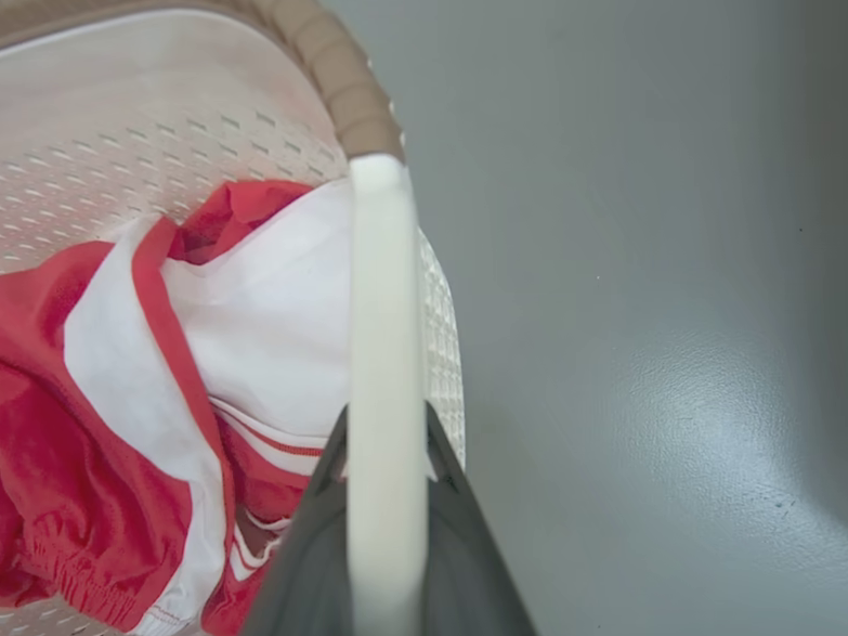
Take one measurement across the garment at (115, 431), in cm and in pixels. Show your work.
Physical size ~ 14.1 cm
Edges: (112, 625), (118, 241)
Size in pixels = sqrt((118 - 112)**2 + (625 - 241)**2) = 384 px
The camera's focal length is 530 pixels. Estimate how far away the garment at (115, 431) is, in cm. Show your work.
Depth = focal length * physical size / size in pixels = 530 * 14.1 / 384 = 19.5 cm
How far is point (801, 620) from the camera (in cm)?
18.4
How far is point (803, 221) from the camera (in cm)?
18.3
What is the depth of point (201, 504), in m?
0.192
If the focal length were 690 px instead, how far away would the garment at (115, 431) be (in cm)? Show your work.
Depth = focal length * physical size / size in pixels = 690 * 14.1 / 384 = 25.3 cm
